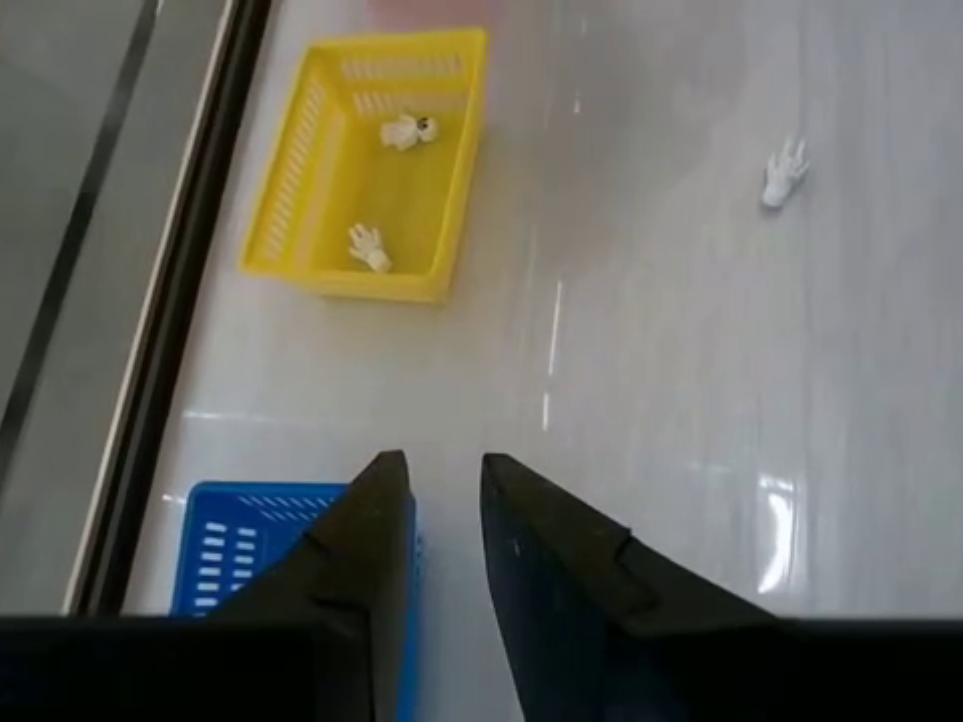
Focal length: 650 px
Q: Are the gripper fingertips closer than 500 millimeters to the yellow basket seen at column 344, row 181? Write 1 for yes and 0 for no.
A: 1
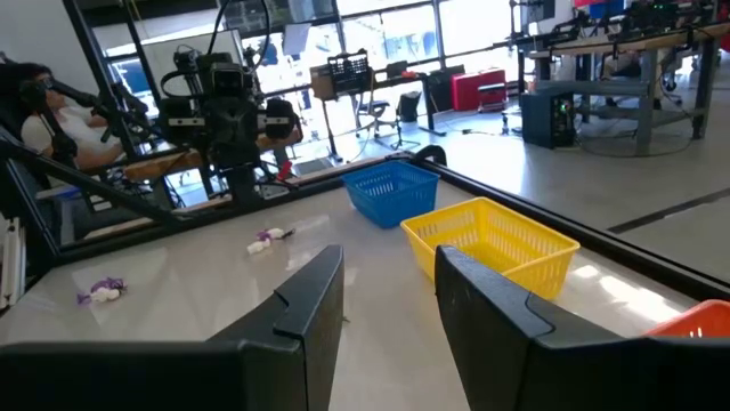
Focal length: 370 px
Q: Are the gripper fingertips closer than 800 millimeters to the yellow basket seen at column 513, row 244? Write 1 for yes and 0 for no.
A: 1
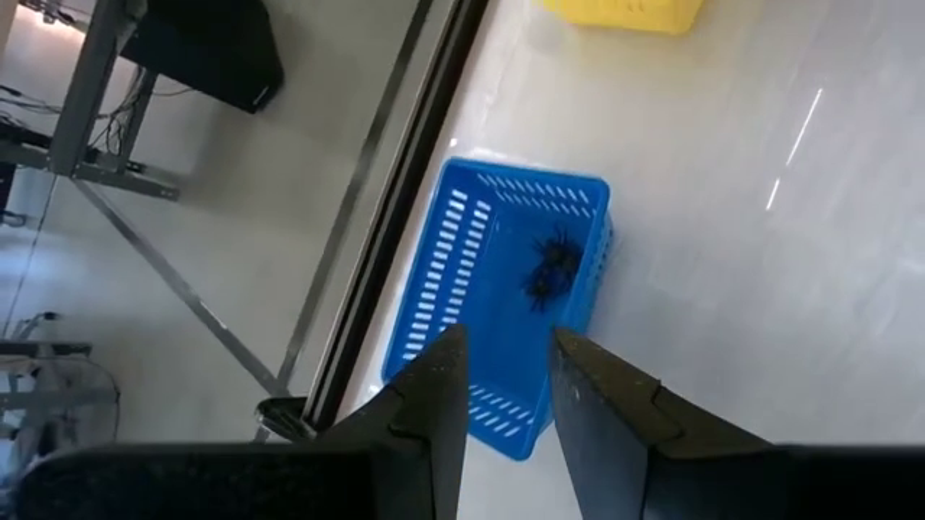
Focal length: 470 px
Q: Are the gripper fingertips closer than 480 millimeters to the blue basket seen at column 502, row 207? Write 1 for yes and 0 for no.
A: 1
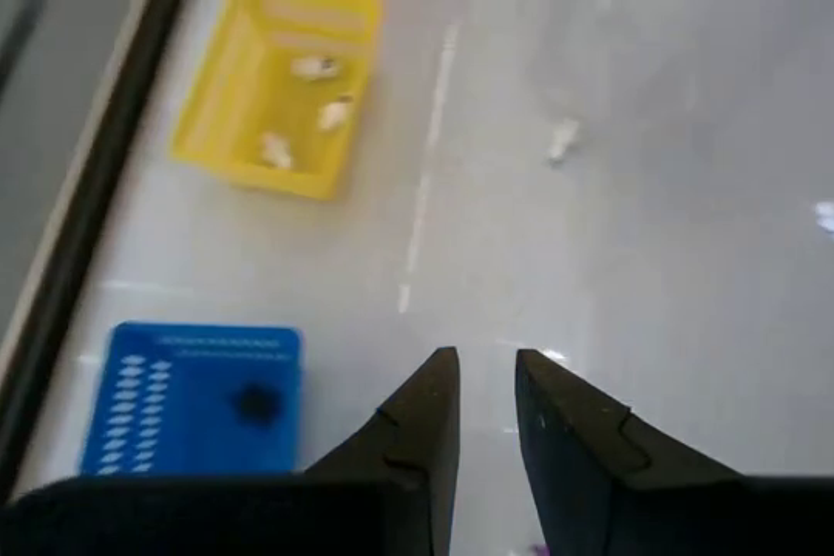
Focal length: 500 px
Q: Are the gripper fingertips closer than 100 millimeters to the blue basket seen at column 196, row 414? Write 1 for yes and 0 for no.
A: 0
